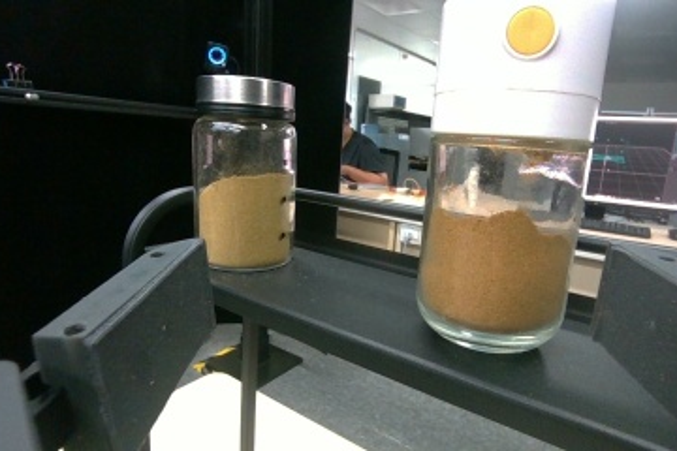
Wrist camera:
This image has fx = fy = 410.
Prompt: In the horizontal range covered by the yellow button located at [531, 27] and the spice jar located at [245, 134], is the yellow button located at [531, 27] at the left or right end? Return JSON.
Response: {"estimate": "right"}

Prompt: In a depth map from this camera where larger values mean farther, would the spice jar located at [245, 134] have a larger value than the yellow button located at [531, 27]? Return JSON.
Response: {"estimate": "yes"}

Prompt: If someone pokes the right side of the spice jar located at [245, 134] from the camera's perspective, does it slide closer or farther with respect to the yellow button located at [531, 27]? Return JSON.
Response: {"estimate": "farther"}

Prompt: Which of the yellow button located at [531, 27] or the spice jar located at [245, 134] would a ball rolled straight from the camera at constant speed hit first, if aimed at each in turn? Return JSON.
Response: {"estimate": "the yellow button"}

